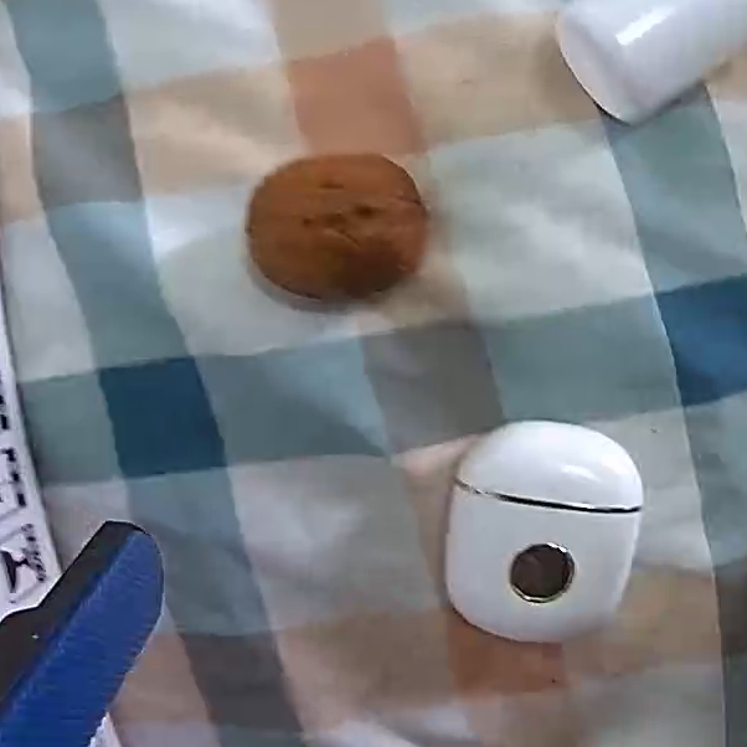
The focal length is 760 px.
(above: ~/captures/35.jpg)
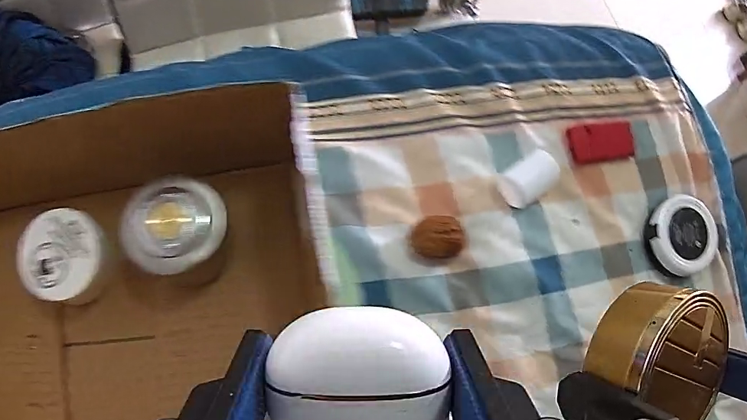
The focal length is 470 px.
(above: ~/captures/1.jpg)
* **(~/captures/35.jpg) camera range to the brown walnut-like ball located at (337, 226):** 160 mm.
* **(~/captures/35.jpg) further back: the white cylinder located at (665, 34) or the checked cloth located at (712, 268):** The checked cloth.
